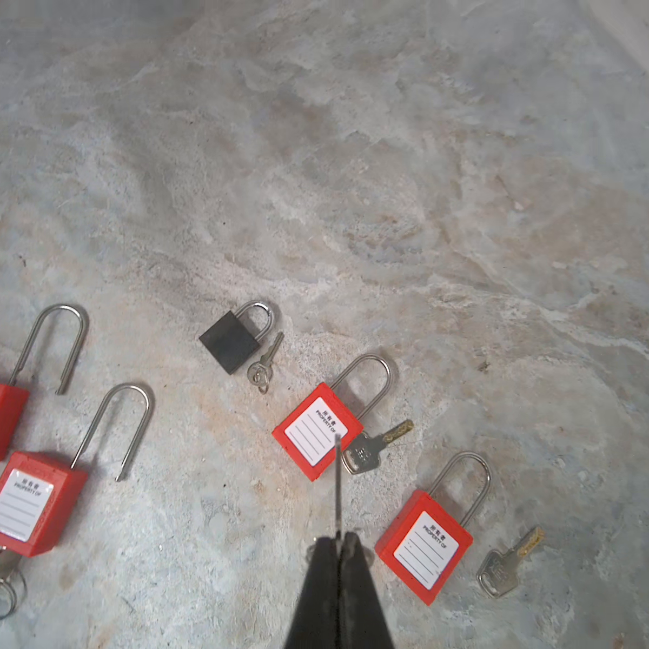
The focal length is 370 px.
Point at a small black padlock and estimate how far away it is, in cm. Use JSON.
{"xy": [229, 341], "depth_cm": 24.8}
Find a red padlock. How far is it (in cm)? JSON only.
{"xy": [424, 544], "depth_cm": 21.7}
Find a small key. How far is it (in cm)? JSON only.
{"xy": [496, 575], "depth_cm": 23.2}
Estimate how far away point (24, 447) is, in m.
0.238
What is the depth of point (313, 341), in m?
0.262
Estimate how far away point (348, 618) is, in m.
0.067
